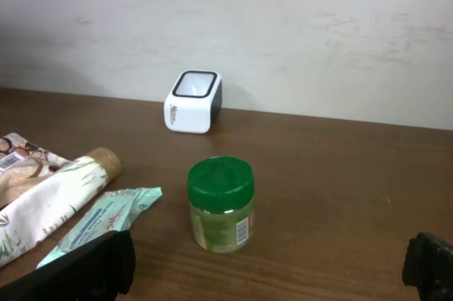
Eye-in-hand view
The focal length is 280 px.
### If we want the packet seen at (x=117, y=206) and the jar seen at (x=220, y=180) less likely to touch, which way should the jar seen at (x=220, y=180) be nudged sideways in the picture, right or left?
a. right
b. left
a

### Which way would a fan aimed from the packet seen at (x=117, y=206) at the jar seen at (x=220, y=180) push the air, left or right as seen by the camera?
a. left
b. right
b

